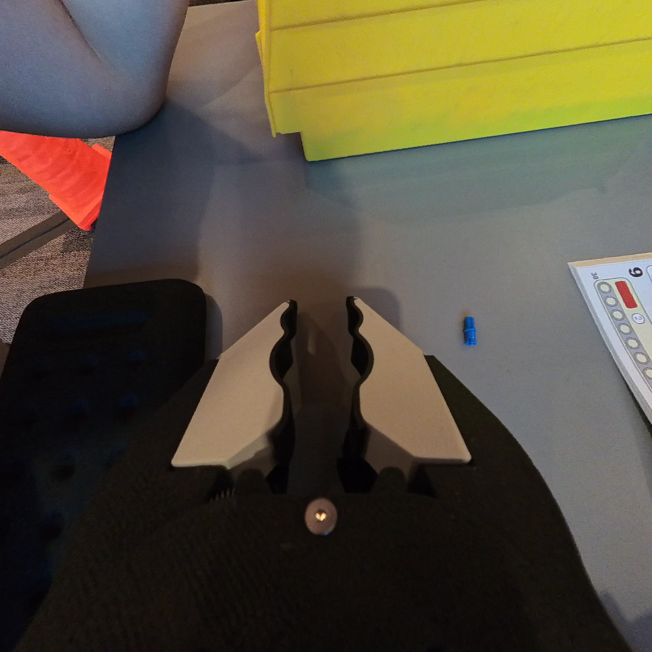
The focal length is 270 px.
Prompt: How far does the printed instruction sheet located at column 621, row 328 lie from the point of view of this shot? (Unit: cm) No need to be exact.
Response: The printed instruction sheet located at column 621, row 328 lies at roughly 15 cm from the camera.

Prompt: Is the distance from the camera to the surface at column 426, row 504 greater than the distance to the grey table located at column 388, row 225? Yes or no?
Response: No.

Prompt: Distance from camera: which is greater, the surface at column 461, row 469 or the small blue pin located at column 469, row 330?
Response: Between the surface at column 461, row 469 and the small blue pin located at column 469, row 330, the one lying at greater depth is the small blue pin located at column 469, row 330.

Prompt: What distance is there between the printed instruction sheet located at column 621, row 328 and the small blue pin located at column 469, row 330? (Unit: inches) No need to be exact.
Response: The vector from the printed instruction sheet located at column 621, row 328 to the small blue pin located at column 469, row 330 has a length of 3 in.

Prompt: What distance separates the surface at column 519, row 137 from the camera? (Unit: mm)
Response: The camera sees the surface at column 519, row 137 at a depth of 196 mm.

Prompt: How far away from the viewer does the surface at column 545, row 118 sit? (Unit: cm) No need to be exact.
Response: Looking through the camera, the surface at column 545, row 118 is about 19 cm away.

